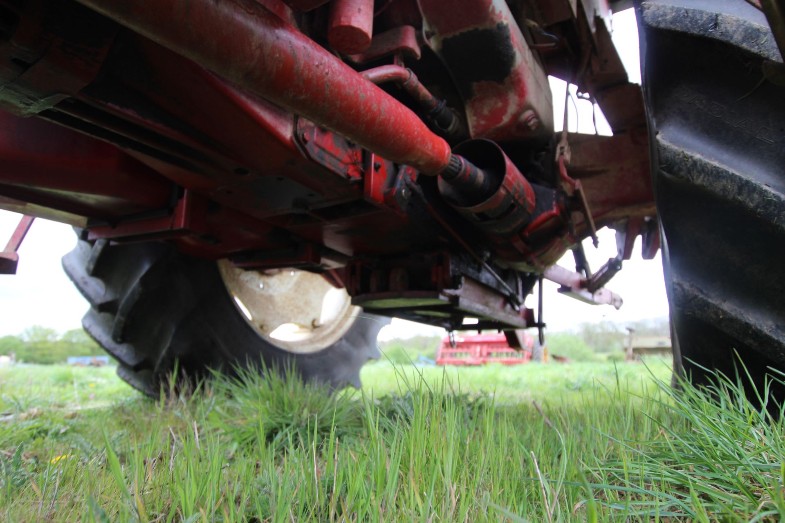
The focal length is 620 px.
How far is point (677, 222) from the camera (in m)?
1.540
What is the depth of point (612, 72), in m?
2.146
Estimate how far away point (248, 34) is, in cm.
115.8
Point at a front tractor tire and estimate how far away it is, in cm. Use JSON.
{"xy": [204, 318], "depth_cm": 234.7}
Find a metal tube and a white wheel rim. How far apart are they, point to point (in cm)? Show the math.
Metal tube: pixel (403, 83), depth ≈ 166.2 cm
White wheel rim: pixel (290, 307), depth ≈ 287.4 cm
Gap across the image ≈ 84.5 cm
Depth gap = 287.4 − 166.2 = 121.2 cm
Total distance = √(gap across the image² + depth gap²) = √(84.5² + 121.2²) = 147.7 cm
